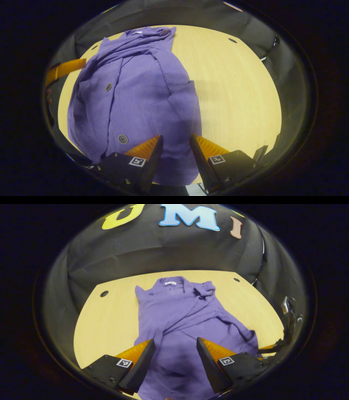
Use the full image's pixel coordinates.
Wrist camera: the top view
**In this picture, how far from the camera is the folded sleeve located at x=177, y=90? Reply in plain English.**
I'd estimate 6 in.

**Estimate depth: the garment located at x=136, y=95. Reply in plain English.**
The garment located at x=136, y=95 sits about 6 in away.

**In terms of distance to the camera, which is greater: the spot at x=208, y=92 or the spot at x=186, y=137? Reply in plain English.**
The spot at x=208, y=92 is further away.

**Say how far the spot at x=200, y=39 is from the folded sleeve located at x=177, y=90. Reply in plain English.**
approx 11 in

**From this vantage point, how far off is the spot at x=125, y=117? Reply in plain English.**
6 in or so.

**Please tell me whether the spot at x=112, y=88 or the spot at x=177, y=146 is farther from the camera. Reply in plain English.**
Probably the spot at x=112, y=88.

